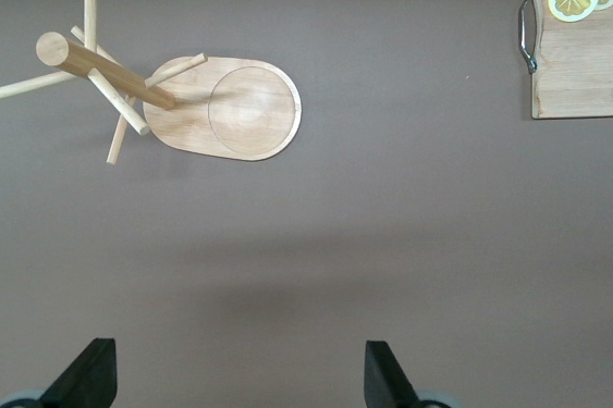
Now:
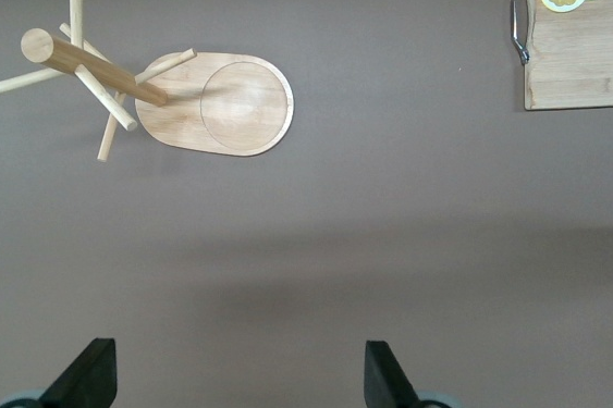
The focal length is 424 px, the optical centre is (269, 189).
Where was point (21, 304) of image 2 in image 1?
[25, 305]
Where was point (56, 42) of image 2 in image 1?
[71, 46]
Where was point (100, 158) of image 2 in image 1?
[109, 161]
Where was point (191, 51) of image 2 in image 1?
[201, 56]
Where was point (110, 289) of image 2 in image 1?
[115, 292]
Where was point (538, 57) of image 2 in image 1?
[546, 66]
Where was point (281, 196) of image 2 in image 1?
[287, 201]
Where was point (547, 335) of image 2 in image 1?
[552, 344]
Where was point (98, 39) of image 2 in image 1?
[108, 43]
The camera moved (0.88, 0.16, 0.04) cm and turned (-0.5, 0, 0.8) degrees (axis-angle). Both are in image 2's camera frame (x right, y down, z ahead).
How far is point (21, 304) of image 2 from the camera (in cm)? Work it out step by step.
Same point in image 1: (25, 305)
Lens distortion: small
With the camera's turn undone = (25, 305) rotated by (0.5, 0, -0.8) degrees = (27, 304)
Parallax in x = 27 - 21 = 6 px, too small to triangulate
Depth by eye: about 62.2 cm
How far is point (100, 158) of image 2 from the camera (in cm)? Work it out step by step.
Same point in image 1: (109, 161)
Lens distortion: small
With the camera's turn undone = (109, 161) rotated by (0.5, 0, -0.8) degrees = (109, 160)
Parallax in x = 109 - 100 = 9 px, too small to triangulate
Depth by eye: about 43.8 cm
